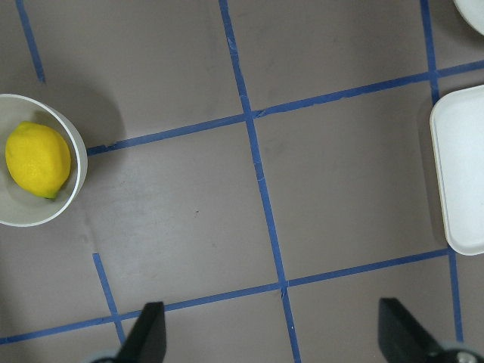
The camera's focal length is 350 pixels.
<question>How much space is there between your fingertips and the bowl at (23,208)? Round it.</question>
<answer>Around 15 inches.</answer>
